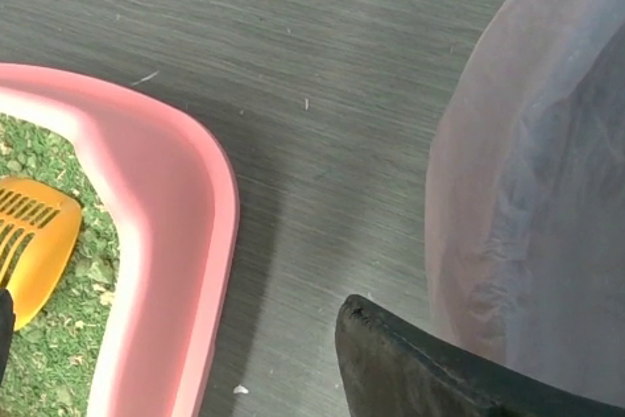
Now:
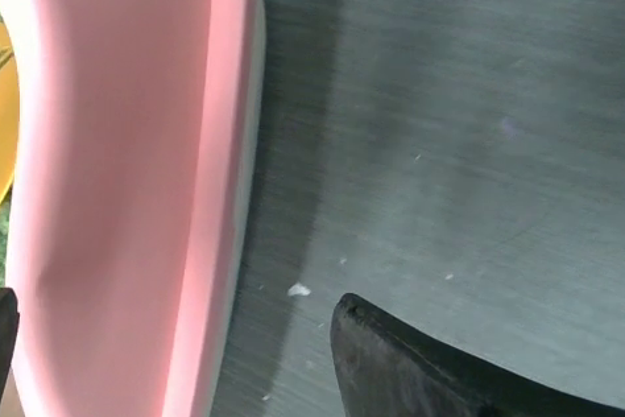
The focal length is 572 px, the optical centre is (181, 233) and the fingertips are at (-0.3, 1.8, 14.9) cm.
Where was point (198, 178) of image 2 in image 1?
[200, 304]
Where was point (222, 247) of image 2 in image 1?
[209, 348]
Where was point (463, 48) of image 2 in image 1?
[348, 249]
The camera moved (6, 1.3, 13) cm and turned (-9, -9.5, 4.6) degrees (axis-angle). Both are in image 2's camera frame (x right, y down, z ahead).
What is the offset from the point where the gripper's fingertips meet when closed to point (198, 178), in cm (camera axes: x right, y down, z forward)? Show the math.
Match in image 1: (200, 304)
Lens distortion: small
Without the rotation = (200, 304) rotated by (9, 9.5, -4.6) degrees = (298, 209)
Parallax in x = 298 - 198 = 100 px
Pixels from centre = 298 - 181 = 117 px
Depth = (focal length × move right - pixels from centre × move ahead) / parallax = (572 × 6 - 117 × 13) / 100 = (3432 - 1521) / 100 = 1911 / 100 = 19.1 cm
Right of the camera = (x - centre x) × depth / focal length = (198 - 181) × 19.1 / 572 = 0.6 cm
Down from the camera = (y - centre y) × depth / focal length = (178 - 233) × 19.1 / 572 = -1.8 cm
Offset = (right, down, depth) - fingertips = (0.6, -1.8, 19.1) - (-0.3, 1.8, 14.9) = (0.9, -3.6, 4.2) cm
If I closed now, would that point be between the fingertips? no
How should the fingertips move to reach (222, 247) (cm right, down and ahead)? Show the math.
Match in image 1: (209, 348)
Lens distortion: small
Without the rotation = (209, 348) rotated by (9, 9.5, -4.6) degrees = (310, 252)
Parallax in x = 310 - 222 = 88 px
Pixels from centre = 310 - 181 = 129 px
Depth = (focal length × move right - pixels from centre × move ahead) / parallax = (572 × 6 - 129 × 13) / 88 = (3432 - 1677) / 88 = 1755 / 88 = 19.9 cm
Right of the camera = (x - centre x) × depth / focal length = (222 - 181) × 19.9 / 572 = 1.4 cm
Down from the camera = (y - centre y) × depth / focal length = (247 - 233) × 19.9 / 572 = 0.5 cm
Offset = (right, down, depth) - fingertips = (1.4, 0.5, 19.9) - (-0.3, 1.8, 14.9) = (1.7, -1.3, 5.0) cm
If I closed now, would that point be between the fingertips? no
